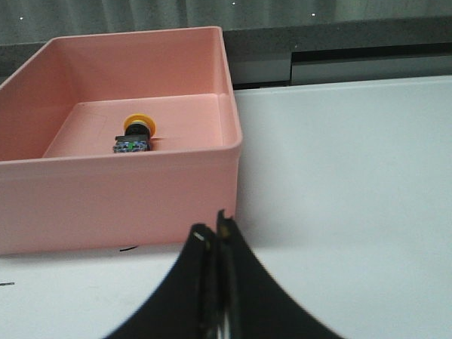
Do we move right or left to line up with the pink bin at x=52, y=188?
left

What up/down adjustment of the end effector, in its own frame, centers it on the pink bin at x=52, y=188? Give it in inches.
down by 2.2

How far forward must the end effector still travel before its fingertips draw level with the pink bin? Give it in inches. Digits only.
6.0

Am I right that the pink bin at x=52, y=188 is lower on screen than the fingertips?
no

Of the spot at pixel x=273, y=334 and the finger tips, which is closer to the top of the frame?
the finger tips

